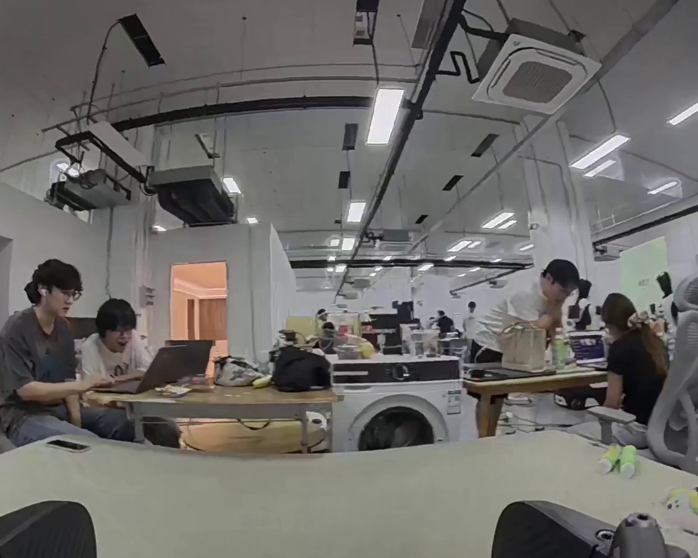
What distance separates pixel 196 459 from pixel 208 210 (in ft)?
18.45

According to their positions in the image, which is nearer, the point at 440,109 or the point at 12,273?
the point at 12,273

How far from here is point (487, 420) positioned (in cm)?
152.0

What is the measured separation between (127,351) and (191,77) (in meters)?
5.23

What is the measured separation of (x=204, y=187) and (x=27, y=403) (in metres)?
4.74

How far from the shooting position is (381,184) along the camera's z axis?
6.60 metres

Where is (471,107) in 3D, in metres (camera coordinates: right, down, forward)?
(2.486, -3.409, 6.388)

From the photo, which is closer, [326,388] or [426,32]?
[326,388]

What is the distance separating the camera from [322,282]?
8809mm

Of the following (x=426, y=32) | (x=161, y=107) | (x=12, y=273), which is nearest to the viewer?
(x=12, y=273)

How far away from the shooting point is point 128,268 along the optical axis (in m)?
5.52

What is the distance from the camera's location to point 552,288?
193.3 centimetres

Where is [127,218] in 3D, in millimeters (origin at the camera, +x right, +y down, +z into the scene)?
(-3986, -1238, 5643)

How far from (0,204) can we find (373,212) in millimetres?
7002

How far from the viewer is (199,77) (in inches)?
193.15

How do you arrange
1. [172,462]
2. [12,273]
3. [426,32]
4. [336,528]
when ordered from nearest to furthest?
[336,528] < [172,462] < [12,273] < [426,32]

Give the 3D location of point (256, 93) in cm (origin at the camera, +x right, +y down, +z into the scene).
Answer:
(-141.2, -314.8, 534.6)

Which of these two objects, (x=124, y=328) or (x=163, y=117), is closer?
(x=124, y=328)

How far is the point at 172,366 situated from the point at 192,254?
5.51 metres

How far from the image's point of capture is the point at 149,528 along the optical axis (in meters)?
0.49

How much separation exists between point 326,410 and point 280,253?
6317 millimetres

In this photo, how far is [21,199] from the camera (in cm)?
353.4

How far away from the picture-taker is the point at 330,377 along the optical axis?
1454mm
